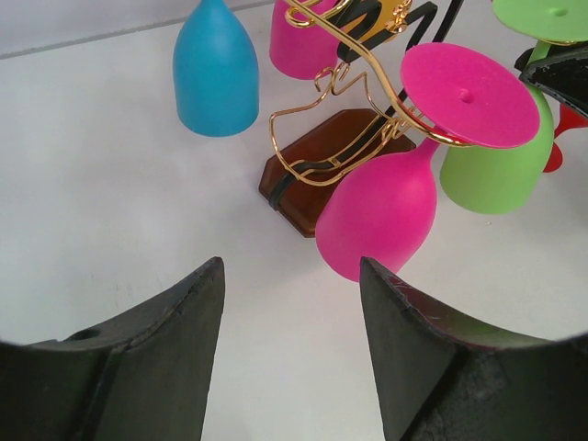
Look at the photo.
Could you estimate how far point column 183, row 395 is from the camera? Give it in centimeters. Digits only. 9.4
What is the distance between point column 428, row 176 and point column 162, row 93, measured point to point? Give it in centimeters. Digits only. 43.8
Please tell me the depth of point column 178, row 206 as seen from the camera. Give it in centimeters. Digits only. 44.3
